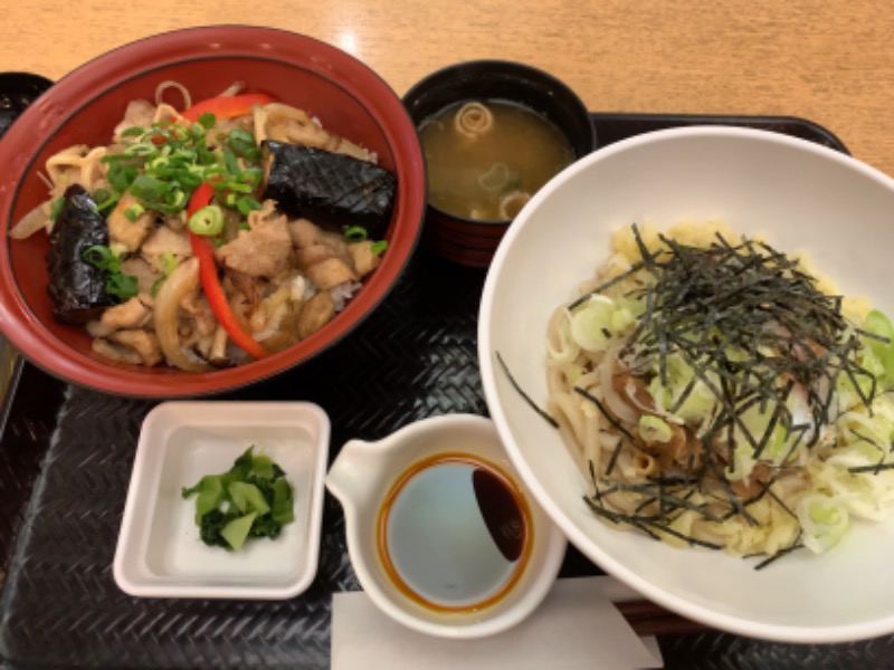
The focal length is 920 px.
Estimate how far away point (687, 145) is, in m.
0.34
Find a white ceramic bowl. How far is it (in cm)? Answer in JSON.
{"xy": [369, 499], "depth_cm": 35.1}
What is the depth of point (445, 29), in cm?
47.9
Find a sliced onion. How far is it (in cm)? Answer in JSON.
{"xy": [171, 313], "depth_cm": 37.4}
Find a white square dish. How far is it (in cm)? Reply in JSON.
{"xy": [199, 455], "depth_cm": 38.7}
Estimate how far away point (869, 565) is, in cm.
30.1
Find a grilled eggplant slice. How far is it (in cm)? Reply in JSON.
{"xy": [72, 264], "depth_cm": 37.3}
